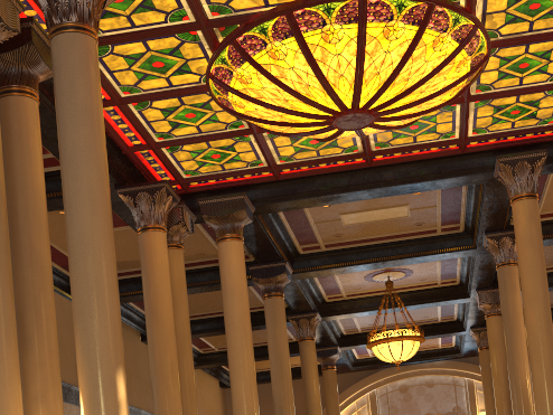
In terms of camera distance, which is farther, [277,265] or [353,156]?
[277,265]

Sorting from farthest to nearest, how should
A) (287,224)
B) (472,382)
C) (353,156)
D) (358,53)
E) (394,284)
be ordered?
(472,382) → (394,284) → (287,224) → (353,156) → (358,53)

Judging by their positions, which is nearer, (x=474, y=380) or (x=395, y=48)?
(x=395, y=48)

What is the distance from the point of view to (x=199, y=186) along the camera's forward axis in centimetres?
1386

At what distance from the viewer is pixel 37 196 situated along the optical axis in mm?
8791

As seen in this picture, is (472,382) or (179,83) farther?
(472,382)

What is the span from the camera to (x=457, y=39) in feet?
33.2

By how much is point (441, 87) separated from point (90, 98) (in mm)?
4138

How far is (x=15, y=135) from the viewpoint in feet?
29.2

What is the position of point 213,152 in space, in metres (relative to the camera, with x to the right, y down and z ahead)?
(-0.80, -0.64, 12.83)

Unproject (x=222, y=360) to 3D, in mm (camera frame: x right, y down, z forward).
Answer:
(-1399, 3841, 25027)

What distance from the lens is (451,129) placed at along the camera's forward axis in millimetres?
12779

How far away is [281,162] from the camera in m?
13.3

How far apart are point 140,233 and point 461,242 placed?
6.56 m

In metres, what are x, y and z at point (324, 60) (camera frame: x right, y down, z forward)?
(0.44, -1.35, 9.94)

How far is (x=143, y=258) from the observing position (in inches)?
498

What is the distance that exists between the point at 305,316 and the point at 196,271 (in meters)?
3.59

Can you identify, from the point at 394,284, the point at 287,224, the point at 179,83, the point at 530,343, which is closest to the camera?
the point at 179,83

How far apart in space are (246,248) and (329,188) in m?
3.43

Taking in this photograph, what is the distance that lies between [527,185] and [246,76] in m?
4.50

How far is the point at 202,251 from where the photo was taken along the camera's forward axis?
1677 cm

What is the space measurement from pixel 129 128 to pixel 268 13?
286cm

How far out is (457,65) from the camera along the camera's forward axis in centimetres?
1045
